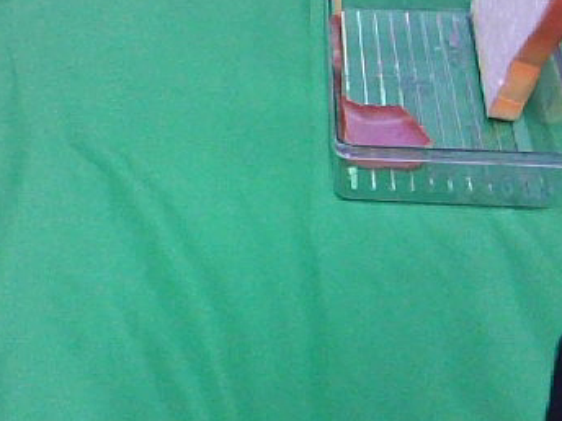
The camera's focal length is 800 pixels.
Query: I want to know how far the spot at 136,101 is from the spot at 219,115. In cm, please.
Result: Estimated: 5 centimeters.
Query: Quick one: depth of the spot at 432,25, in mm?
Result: Somewhere near 563 millimeters.
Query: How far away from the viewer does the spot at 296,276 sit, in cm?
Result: About 43 centimeters.
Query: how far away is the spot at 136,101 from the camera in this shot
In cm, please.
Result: 50 centimeters or so.
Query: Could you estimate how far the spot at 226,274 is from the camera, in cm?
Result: The spot at 226,274 sits about 43 centimeters away.
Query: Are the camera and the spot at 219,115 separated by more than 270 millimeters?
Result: Yep
